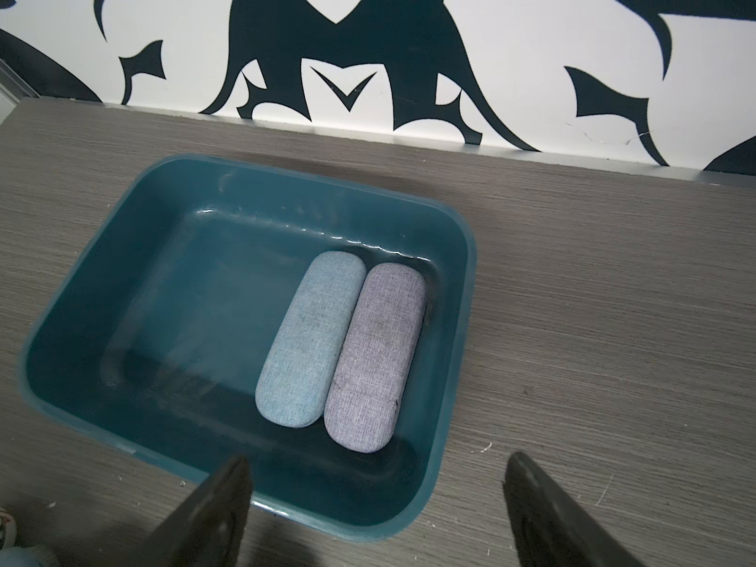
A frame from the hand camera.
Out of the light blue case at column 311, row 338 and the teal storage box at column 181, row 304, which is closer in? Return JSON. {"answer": "light blue case"}
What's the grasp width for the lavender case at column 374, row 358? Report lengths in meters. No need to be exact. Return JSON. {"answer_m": 0.06}
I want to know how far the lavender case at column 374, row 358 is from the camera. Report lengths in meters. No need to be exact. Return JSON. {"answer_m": 0.26}
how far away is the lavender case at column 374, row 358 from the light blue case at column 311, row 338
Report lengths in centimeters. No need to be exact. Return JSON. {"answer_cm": 6}
